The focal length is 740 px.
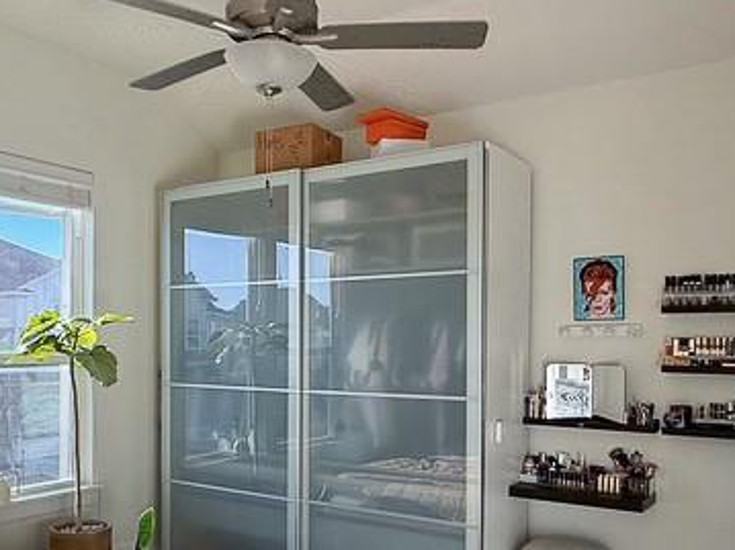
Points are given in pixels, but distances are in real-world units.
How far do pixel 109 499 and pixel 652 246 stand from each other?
10.1 ft

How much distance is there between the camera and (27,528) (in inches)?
135

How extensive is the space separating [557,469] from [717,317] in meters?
0.98

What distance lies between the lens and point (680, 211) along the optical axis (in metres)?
3.62

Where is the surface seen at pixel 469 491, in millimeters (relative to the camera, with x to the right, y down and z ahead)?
(463, 993, 3376)

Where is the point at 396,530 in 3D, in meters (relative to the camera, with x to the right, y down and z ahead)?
(0.14, 1.25, 3.57)

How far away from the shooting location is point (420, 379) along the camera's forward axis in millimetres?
3568

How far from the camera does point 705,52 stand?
354 centimetres

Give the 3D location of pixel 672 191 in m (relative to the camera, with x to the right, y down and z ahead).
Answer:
(1.38, -0.37, 3.64)

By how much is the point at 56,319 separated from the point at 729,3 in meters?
3.09

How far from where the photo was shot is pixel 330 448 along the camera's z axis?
12.4 feet

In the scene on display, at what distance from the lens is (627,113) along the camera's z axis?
12.4ft

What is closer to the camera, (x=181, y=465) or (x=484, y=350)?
(x=484, y=350)

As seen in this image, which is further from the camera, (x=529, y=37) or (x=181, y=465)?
(x=181, y=465)

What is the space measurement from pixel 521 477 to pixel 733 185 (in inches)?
64.3

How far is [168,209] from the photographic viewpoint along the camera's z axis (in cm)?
427

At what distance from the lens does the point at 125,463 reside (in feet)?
13.2

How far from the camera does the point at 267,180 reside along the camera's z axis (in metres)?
4.02

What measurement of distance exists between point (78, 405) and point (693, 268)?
3.06 meters

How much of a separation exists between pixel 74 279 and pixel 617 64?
2.87 metres
